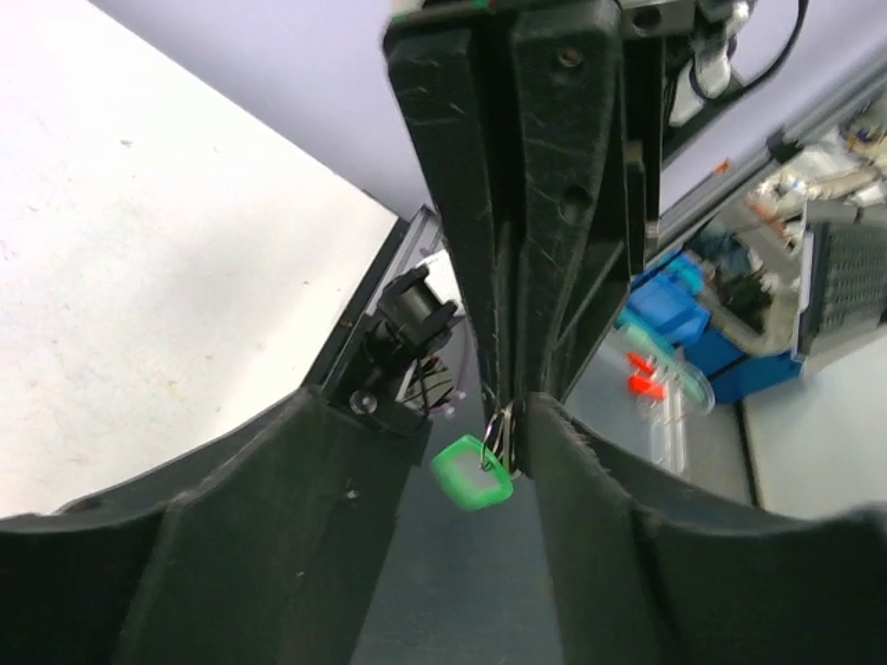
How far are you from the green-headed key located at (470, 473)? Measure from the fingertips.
3 cm
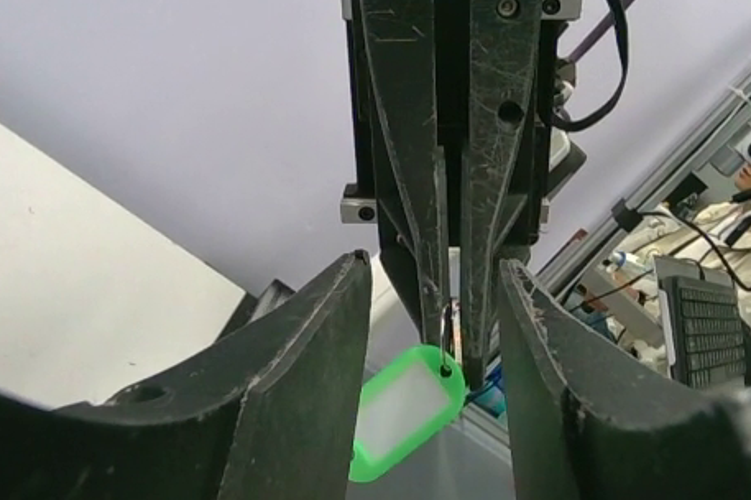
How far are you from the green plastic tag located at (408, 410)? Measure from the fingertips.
4 cm
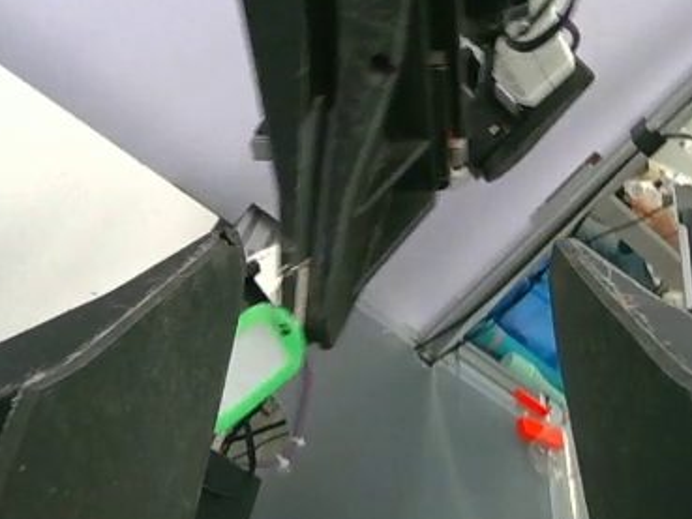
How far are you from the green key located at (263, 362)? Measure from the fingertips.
7 cm
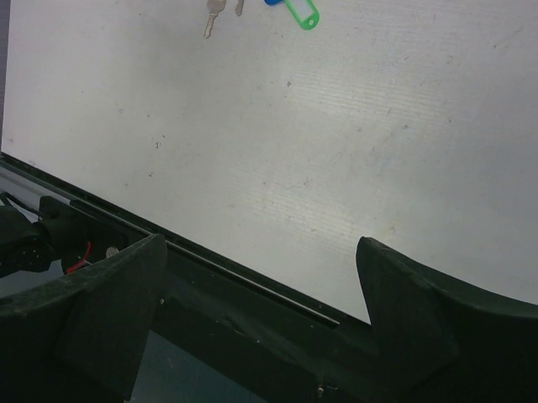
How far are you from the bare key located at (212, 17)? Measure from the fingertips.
35 cm
